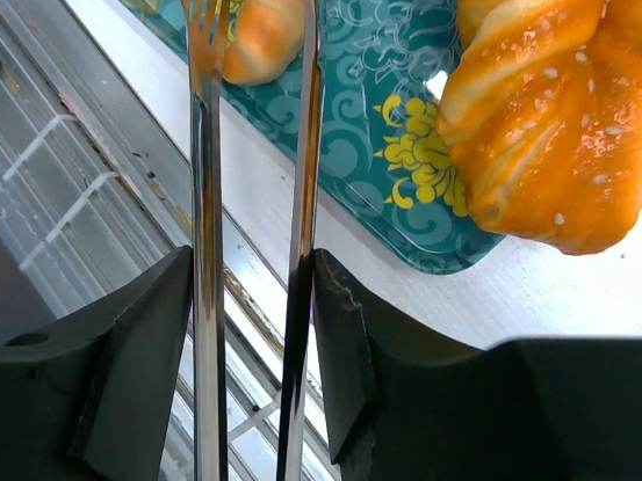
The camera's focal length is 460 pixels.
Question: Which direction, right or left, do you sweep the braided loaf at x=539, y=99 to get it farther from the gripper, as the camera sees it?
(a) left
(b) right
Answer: b

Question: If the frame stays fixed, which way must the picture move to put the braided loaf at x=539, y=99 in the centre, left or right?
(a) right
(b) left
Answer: b

